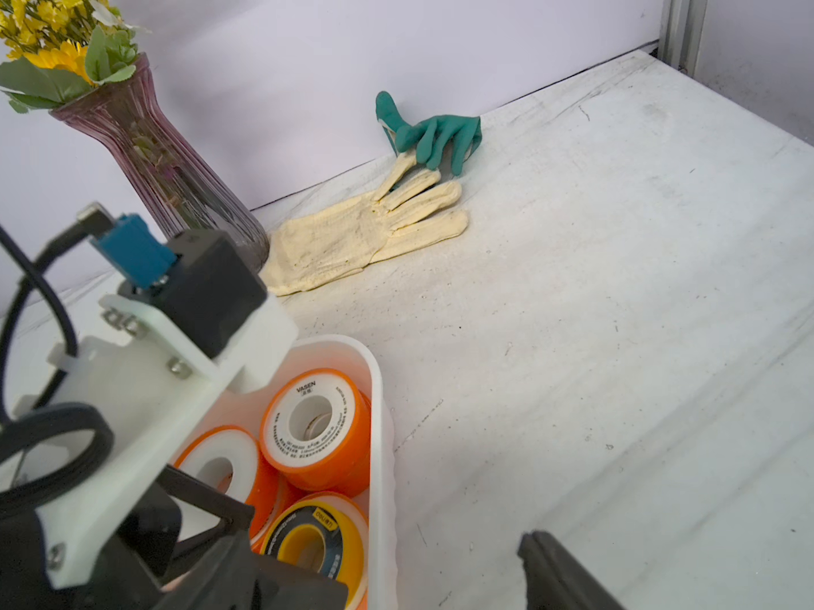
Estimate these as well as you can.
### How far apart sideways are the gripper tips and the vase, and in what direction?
20.6 centimetres to the left.

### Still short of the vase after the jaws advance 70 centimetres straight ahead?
No.

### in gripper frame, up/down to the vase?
2.4 centimetres up.

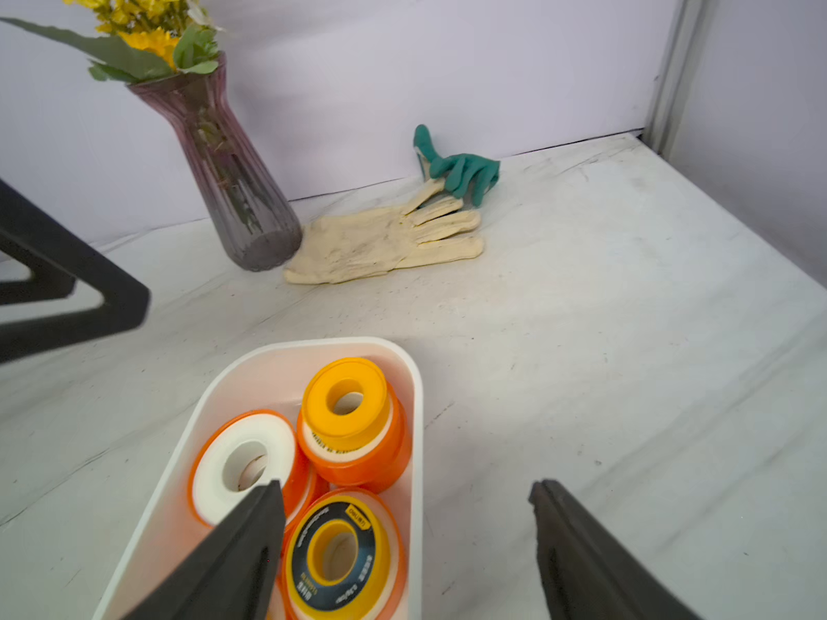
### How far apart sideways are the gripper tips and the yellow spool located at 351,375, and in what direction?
3.7 centimetres to the left.

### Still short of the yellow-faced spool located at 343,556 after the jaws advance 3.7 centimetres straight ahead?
Yes.

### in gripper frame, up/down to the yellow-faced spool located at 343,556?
12.2 centimetres down.

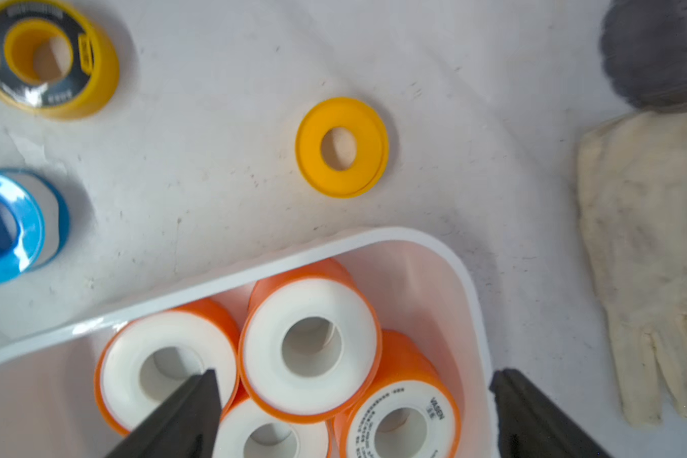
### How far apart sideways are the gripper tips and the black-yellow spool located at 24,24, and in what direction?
16.2 centimetres to the left.

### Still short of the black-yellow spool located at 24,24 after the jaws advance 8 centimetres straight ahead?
Yes.

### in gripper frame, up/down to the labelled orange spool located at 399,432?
11.5 centimetres down.

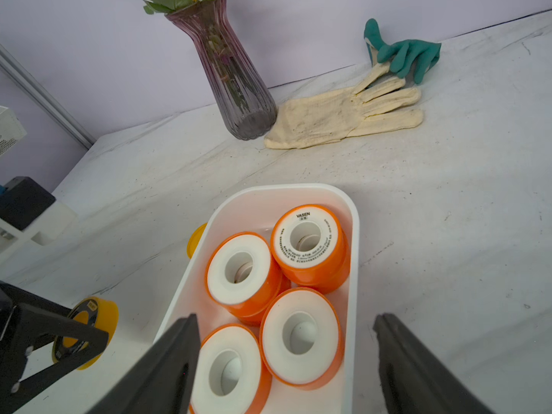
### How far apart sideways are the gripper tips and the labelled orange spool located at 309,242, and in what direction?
2.5 centimetres to the right.

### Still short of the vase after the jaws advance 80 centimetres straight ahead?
No.

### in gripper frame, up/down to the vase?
0.4 centimetres up.

